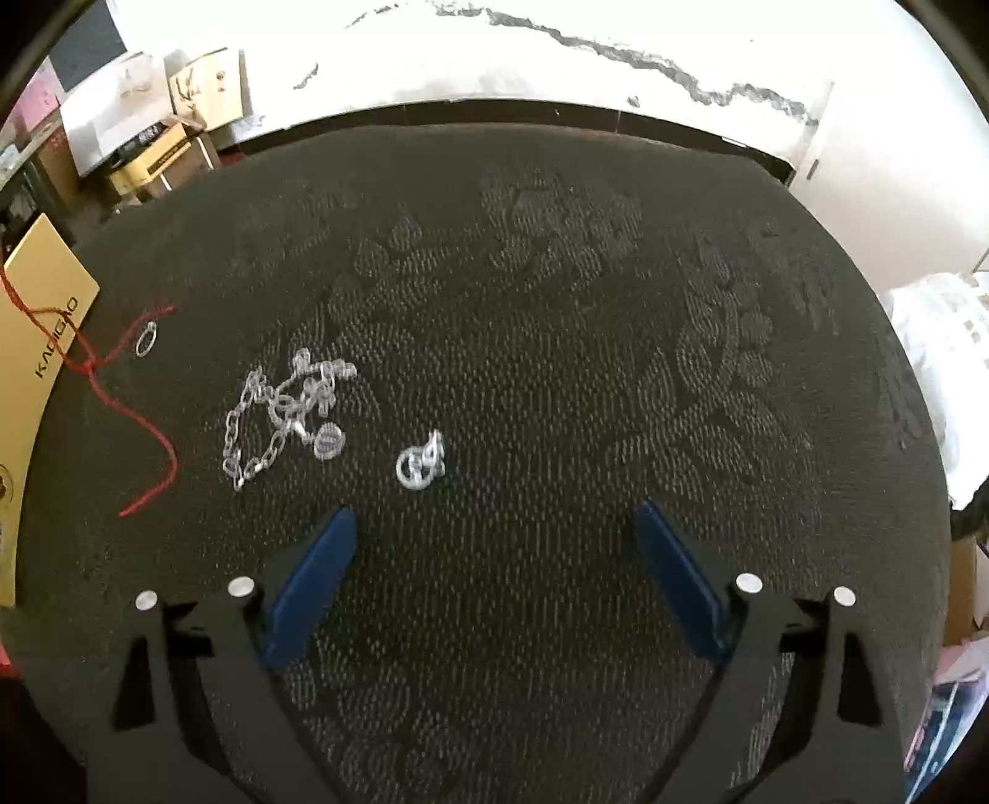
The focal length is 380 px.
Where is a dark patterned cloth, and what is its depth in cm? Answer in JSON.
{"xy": [616, 322], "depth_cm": 15.0}
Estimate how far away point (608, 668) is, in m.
0.09
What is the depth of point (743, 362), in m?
0.14
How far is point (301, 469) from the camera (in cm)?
12.2
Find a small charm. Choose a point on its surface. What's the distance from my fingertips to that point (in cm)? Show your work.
Where the fingertips would meet: at (500, 509), depth: about 12.9 cm
Small charm: at (417, 464), depth: about 12.4 cm
Ahead = object depth - fingertip depth = 12.4 - 12.9 = -0.5 cm
Right of the fingertips: about -2.8 cm
Down from the fingertips: about -1.7 cm
Distance = sqrt(ahead^2 + right^2 + down^2) = sqrt((-0.5)^2 + (-2.8)^2 + (-1.7)^2) = 3.3 cm
